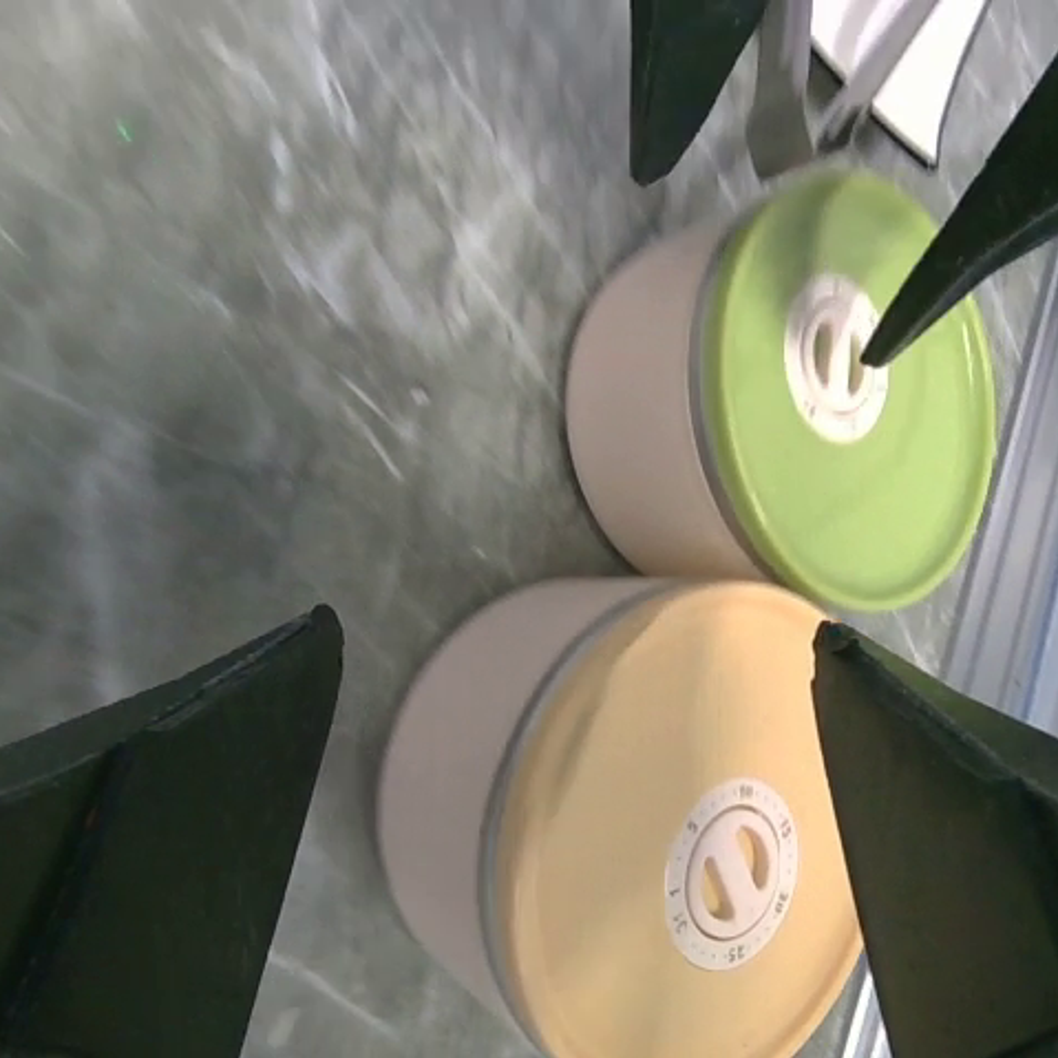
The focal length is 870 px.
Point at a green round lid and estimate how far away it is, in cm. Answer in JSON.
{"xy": [849, 473], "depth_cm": 22.4}
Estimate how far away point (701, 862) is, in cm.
19.2
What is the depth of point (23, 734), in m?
0.174
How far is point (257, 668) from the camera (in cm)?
11.7
